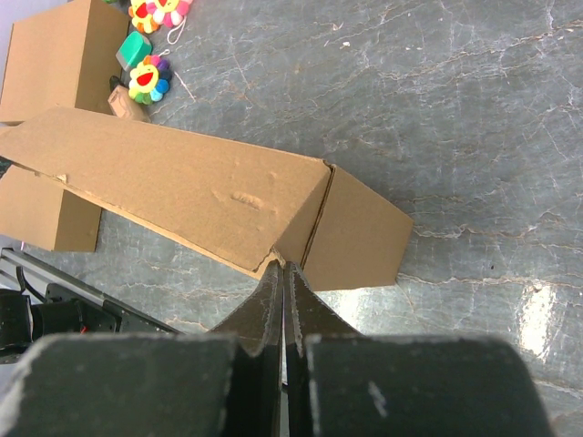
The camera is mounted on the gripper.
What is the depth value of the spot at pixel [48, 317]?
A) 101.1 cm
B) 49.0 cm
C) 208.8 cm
B
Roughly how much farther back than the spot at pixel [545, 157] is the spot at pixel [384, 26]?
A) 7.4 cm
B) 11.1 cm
A
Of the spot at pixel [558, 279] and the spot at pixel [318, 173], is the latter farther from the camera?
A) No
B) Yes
A
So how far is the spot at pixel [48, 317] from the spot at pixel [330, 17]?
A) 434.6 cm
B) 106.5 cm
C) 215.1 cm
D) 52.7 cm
D
